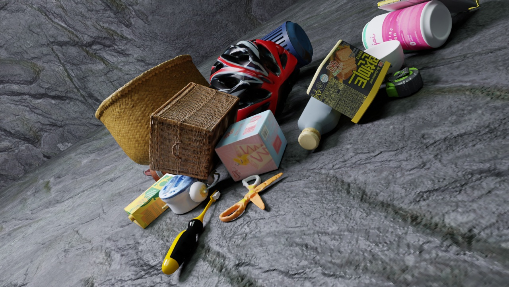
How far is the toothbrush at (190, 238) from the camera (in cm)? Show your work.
Edge pixels: (219, 191), (165, 273)
Actual span across the view ~ 15.7 cm
Apparent span = sqrt((219 - 165)**2 + (273 - 191)**2) = 98 px
Focal length ~ 360 px
Distance from the camera = focal length * actual span / apparent span = 360 * 15.7 / 98 = 57.7 cm
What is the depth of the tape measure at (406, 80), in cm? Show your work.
Edge pixels: (385, 83), (423, 83)
Actual span across the view ~ 6.5 cm
Apparent span = 423 - 385 = 38 px
Distance from the camera = focal length * actual span / apparent span = 360 * 6.5 / 38 = 61.6 cm
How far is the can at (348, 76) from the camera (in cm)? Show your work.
Edge pixels: (365, 51), (330, 107)
Actual span across the view ~ 11.5 cm
Apparent span = sqrt((365 - 330)**2 + (107 - 51)**2) = 66 px
Distance from the camera = focal length * actual span / apparent span = 360 * 11.5 / 66 = 62.7 cm
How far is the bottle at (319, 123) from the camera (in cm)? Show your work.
Edge pixels: (327, 105), (302, 147)
Actual span across the view ~ 8.9 cm
Apparent span = sqrt((327 - 302)**2 + (147 - 105)**2) = 49 px
Distance from the camera = focal length * actual span / apparent span = 360 * 8.9 / 49 = 65.4 cm
